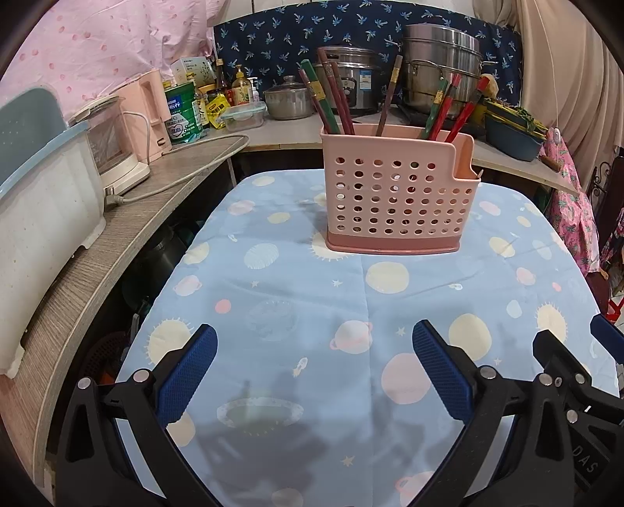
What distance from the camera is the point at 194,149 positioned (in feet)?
1.675

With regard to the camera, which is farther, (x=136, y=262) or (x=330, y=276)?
(x=136, y=262)

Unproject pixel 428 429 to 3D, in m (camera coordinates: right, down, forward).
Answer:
(0.096, 0.147, 0.142)

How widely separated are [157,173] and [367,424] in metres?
0.559

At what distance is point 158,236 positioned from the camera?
1.481 feet

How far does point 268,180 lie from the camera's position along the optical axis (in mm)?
469

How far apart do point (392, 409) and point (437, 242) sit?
0.209 m

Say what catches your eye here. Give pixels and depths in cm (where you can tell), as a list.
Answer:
- pink perforated utensil holder [398,195]: 24.1 cm
- blue planet-print cloth [312,296]: 25.5 cm
- white tub [35,195]
- curved wooden counter [117,234]: 26.9 cm

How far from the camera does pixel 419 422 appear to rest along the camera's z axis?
0.486 feet

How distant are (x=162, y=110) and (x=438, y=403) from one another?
735 mm

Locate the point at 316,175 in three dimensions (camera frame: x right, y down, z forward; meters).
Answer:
(0.007, -0.156, 0.469)

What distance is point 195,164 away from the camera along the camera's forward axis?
41.8cm

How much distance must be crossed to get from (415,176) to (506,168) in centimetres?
48.9

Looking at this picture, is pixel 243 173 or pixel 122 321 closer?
pixel 122 321

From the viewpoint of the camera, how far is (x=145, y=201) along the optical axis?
0.332 m

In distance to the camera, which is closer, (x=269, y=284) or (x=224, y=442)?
(x=224, y=442)

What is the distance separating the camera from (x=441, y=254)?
0.284 meters

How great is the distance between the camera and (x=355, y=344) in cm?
21.1
